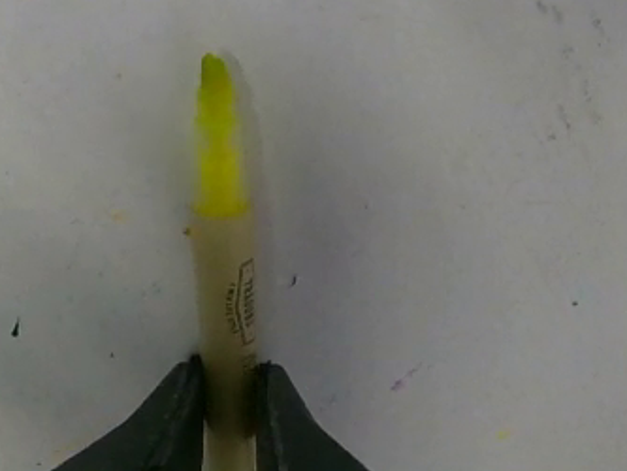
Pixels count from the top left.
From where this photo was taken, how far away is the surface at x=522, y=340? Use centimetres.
About 16 cm.
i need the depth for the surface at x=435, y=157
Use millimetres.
It's 138 mm away.
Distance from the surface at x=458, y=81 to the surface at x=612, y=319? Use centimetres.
7 cm
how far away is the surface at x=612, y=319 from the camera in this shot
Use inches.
Around 6 in.
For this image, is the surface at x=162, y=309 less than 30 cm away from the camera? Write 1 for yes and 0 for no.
1
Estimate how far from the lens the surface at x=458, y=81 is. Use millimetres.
Estimated at 133 mm.
